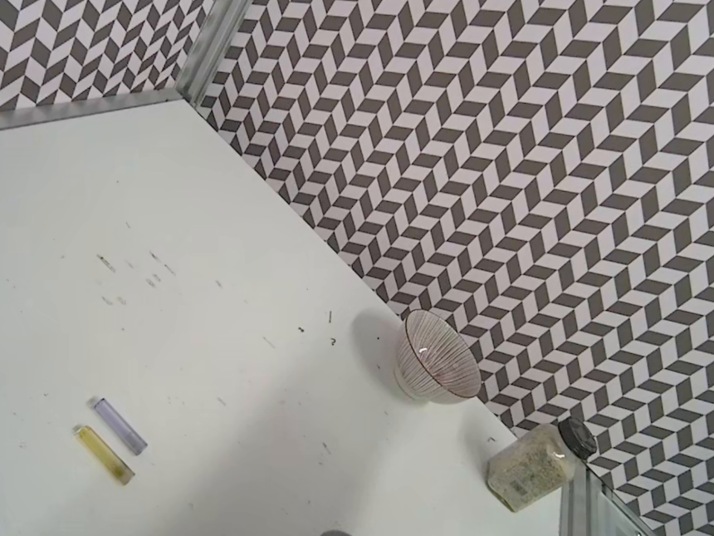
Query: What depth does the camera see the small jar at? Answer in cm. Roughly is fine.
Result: 60
